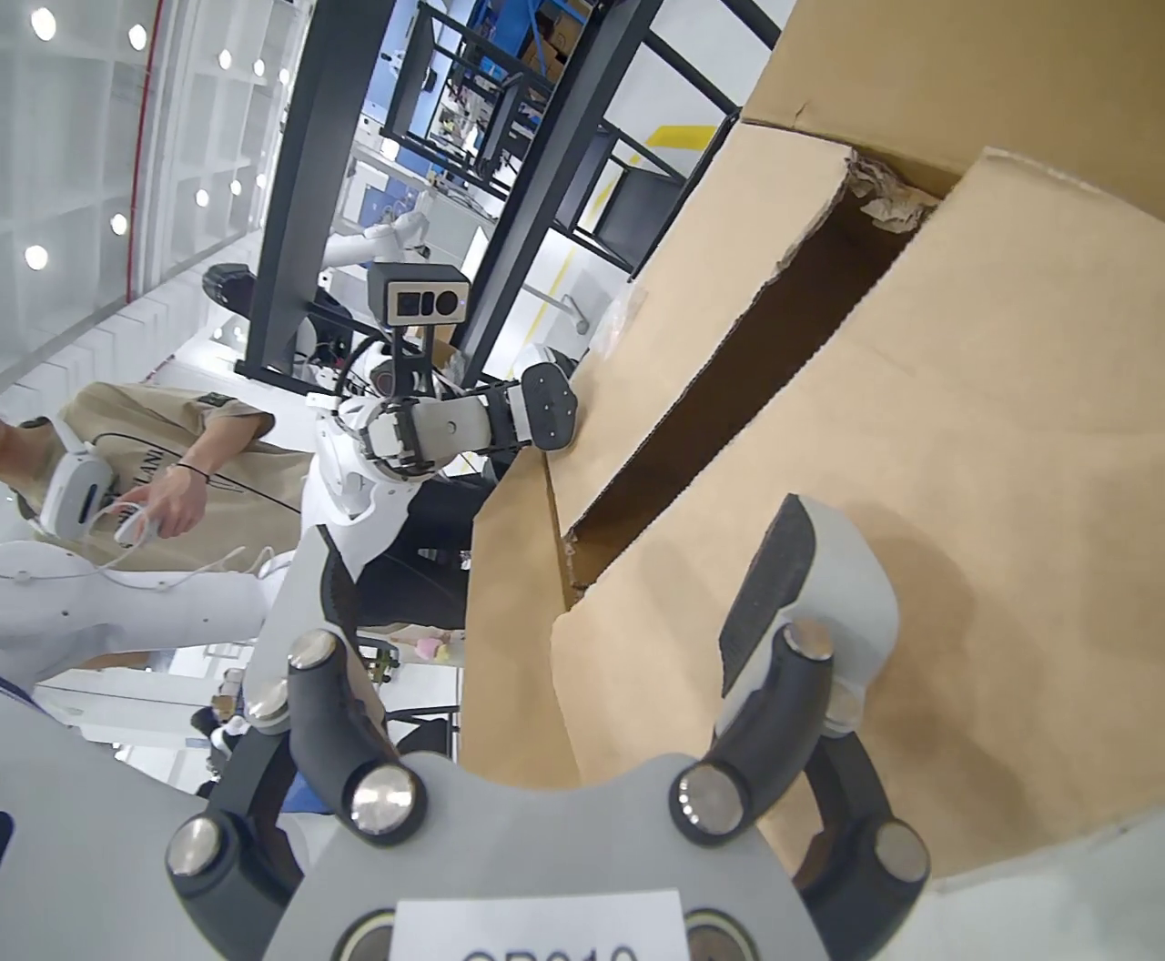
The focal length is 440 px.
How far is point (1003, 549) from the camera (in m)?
0.096
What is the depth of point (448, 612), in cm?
99.2
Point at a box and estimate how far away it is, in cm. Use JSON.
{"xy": [774, 248], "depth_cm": 17.9}
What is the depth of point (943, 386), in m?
0.114
